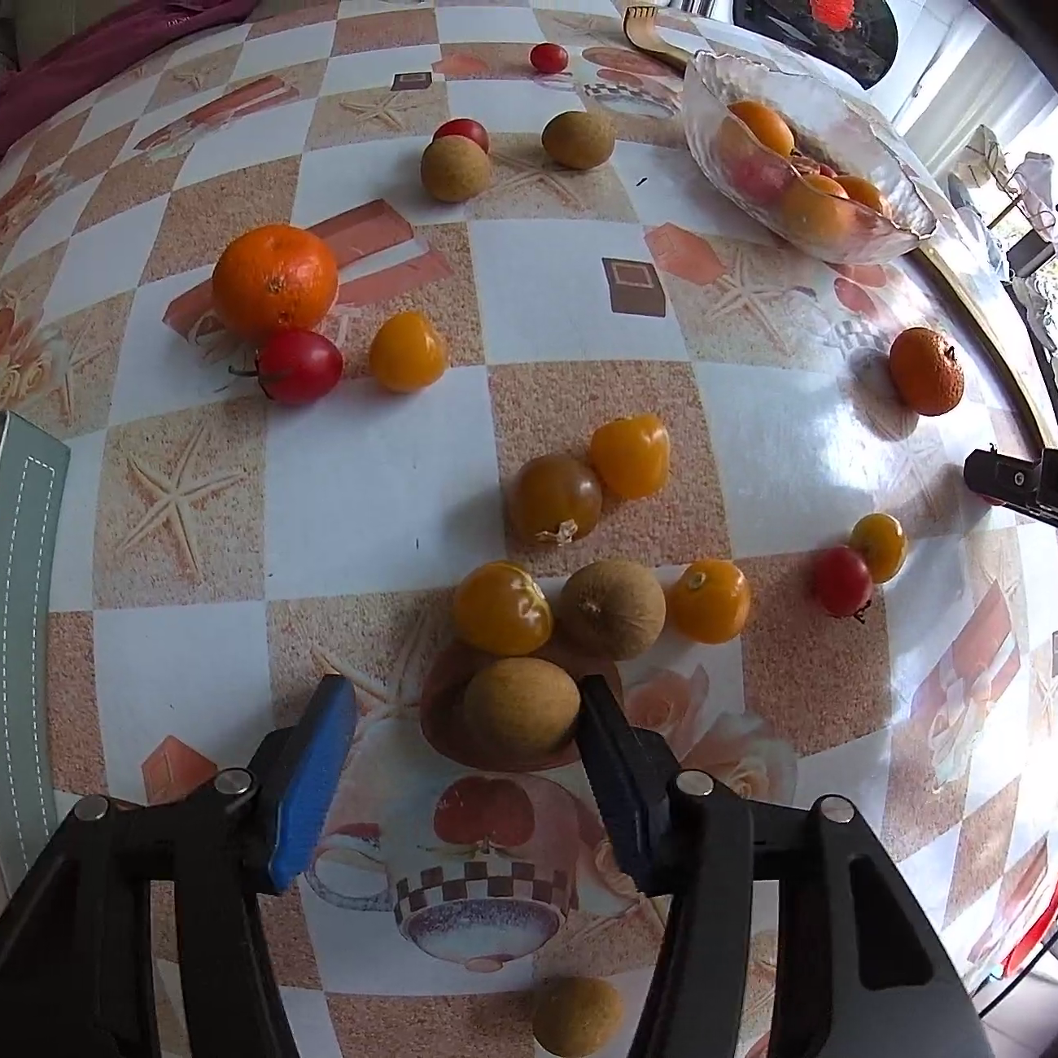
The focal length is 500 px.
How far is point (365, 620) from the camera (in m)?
0.128
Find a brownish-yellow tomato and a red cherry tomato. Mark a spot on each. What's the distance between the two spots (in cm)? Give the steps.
Brownish-yellow tomato: at (499, 608), depth ≈ 11.0 cm
Red cherry tomato: at (843, 582), depth ≈ 11.4 cm
Gap in the image plane ≈ 10.1 cm
Depth gap = 11.4 − 11.0 = 0.4 cm
Straight-line distance = √(gap in the image plane² + depth gap²) = √(10.1² + 0.4²) = 10.1 cm
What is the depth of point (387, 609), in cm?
12.9
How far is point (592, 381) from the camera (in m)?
0.138
